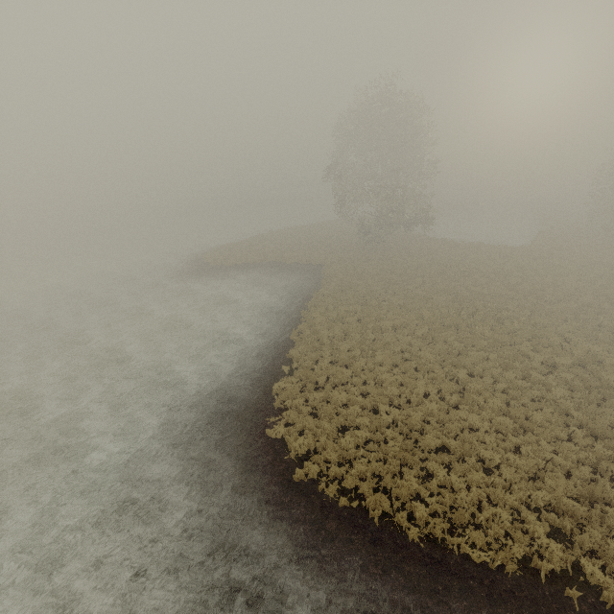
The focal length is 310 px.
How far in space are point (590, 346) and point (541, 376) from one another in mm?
4924

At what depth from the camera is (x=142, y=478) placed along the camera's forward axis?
12000mm

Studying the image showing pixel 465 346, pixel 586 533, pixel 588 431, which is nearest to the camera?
pixel 586 533

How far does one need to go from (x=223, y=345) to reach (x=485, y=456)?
1567cm

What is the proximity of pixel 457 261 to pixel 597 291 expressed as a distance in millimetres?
11306

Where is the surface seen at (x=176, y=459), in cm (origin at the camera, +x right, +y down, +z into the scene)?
(-541, 628, 1268)

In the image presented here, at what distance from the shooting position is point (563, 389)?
14.1 m

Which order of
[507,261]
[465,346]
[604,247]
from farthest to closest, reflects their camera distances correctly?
[604,247] → [507,261] → [465,346]

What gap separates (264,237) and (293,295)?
24.3 metres

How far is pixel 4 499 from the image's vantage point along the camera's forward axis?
11633 millimetres

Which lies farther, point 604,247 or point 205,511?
point 604,247

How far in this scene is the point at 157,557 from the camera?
9.51m

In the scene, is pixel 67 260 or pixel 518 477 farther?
pixel 67 260

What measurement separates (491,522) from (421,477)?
7.77 ft

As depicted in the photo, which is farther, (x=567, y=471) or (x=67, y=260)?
(x=67, y=260)

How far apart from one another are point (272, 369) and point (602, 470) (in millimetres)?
14349

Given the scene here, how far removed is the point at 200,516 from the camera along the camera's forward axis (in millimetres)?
10516
